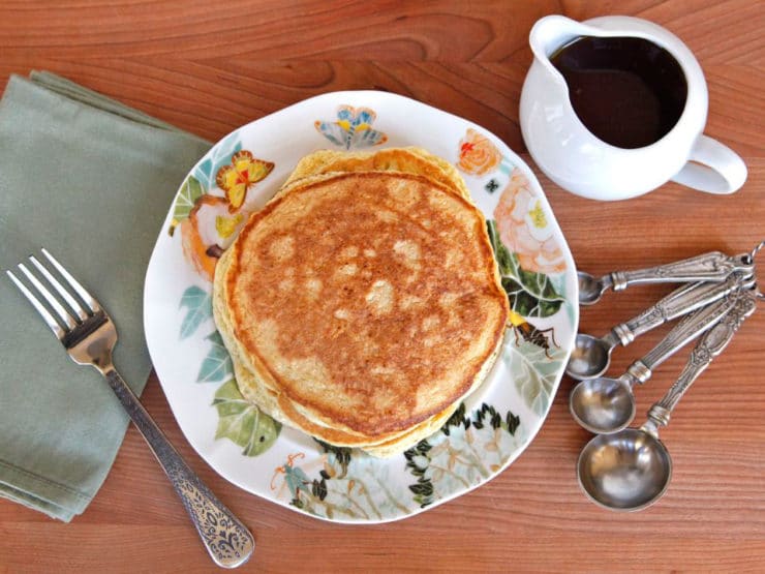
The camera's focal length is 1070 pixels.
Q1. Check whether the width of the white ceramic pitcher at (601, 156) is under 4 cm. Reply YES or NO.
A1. NO

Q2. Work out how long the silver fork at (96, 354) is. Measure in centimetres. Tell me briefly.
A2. Best guess, 18.8 cm.

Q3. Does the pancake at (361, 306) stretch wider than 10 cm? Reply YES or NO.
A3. YES

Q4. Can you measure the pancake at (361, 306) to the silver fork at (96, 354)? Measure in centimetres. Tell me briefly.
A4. Estimated: 14.1 cm.

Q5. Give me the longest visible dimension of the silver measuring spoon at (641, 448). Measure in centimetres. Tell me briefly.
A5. Roughly 13.5 cm at its longest.

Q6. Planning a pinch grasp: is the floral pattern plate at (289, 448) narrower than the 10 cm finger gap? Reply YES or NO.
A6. NO

